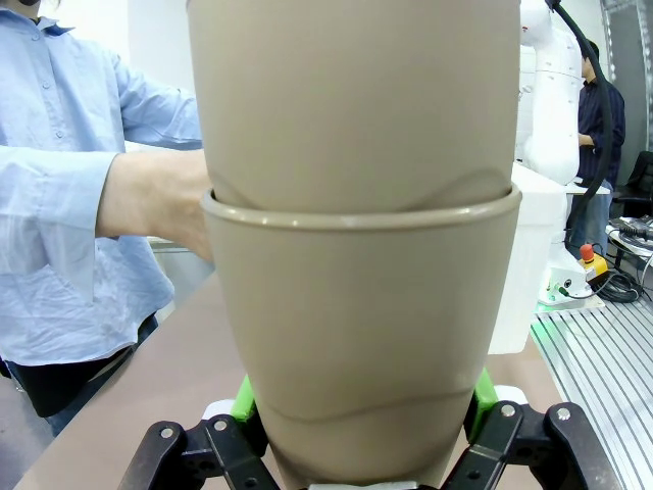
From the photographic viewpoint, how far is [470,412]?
0.107 meters

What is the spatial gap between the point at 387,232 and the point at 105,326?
56.0 centimetres

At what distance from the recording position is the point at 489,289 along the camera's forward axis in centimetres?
7.5

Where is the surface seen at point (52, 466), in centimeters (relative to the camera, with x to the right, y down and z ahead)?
(-32.9, 23.5, 29.3)

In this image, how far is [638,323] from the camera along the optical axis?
65.7 cm

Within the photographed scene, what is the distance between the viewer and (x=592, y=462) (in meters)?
0.064

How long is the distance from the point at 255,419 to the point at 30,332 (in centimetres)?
48.6

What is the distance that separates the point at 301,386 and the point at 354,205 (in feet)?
0.143

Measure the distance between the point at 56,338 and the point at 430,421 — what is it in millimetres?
531

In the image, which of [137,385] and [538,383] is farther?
[137,385]

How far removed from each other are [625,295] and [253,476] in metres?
1.033

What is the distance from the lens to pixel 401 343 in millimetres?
73

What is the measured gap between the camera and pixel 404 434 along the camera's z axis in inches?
3.42

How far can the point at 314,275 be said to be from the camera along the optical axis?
6.6cm

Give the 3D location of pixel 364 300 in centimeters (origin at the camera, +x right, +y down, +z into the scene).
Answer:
(0.6, 0.7, 6.8)

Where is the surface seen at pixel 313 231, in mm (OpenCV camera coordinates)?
(-3, -6, 62)

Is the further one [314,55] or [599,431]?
[599,431]

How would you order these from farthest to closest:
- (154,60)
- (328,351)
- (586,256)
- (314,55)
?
(154,60)
(586,256)
(328,351)
(314,55)

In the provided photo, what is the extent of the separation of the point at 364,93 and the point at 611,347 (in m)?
0.822

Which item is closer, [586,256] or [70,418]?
[70,418]

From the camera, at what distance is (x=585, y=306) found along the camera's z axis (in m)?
0.755

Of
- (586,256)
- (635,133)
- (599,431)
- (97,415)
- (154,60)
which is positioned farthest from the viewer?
(635,133)

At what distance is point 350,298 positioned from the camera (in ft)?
0.222
